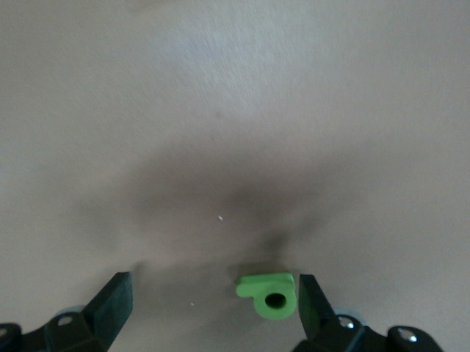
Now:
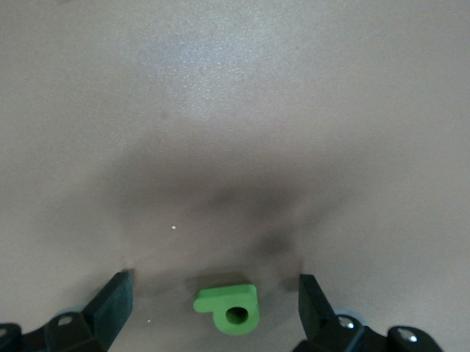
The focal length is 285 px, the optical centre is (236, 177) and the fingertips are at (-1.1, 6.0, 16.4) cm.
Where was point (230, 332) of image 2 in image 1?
[269, 316]
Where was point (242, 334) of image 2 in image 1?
[280, 318]
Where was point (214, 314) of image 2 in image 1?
[254, 300]
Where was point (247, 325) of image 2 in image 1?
[285, 310]
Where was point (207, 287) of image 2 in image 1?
[247, 274]
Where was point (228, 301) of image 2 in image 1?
[267, 288]
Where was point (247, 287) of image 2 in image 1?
[284, 275]
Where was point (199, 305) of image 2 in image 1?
[241, 290]
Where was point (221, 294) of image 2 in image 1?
[260, 281]
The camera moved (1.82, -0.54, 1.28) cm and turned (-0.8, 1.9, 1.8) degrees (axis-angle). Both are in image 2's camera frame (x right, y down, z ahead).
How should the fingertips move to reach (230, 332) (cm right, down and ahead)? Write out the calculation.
Same point in image 1: (269, 316)
Lens distortion: small
With the camera's turn undone = (269, 316) rotated by (0.8, -1.9, -1.8) degrees = (264, 310)
Disparity in x = 264 - 230 = 34 px
Pixels from centre = 264 - 236 = 28 px
Depth = (focal length × move right - pixels from centre × move ahead) / disparity = (285 × 1.82 - 28 × 1.28) / 34 = (518.7 - 35.84) / 34 = 482.86 / 34 = 14.2 cm
Right of the camera = (x - centre x) × depth / focal length = (230 - 236) × 14.2 / 285 = -0.3 cm
Down from the camera = (y - centre y) × depth / focal length = (332 - 177) × 14.2 / 285 = 7.7 cm
From the fingertips = (right, down, depth) - fingertips = (-0.3, 7.7, 14.2) - (-1.1, 6.0, 16.4) = (0.8, 1.7, -2.2) cm
Would the fingertips close on that exact spot? maybe
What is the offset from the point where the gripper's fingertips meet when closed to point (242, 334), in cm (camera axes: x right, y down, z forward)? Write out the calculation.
Same point in image 1: (280, 318)
Lens distortion: small
With the camera's turn undone = (280, 318) rotated by (0.8, -1.9, -1.8) degrees = (274, 311)
Disparity in x = 274 - 242 = 32 px
Pixels from centre = 274 - 236 = 38 px
Depth = (focal length × move right - pixels from centre × move ahead) / disparity = (285 × 1.82 - 38 × 1.28) / 32 = (518.7 - 48.64) / 32 = 470.06 / 32 = 14.7 cm
Right of the camera = (x - centre x) × depth / focal length = (242 - 236) × 14.7 / 285 = 0.3 cm
Down from the camera = (y - centre y) × depth / focal length = (334 - 177) × 14.7 / 285 = 8.1 cm
From the fingertips = (right, down, depth) - fingertips = (0.3, 8.1, 14.7) - (-1.1, 6.0, 16.4) = (1.4, 2.1, -1.7) cm
Would the fingertips close on that exact spot? no
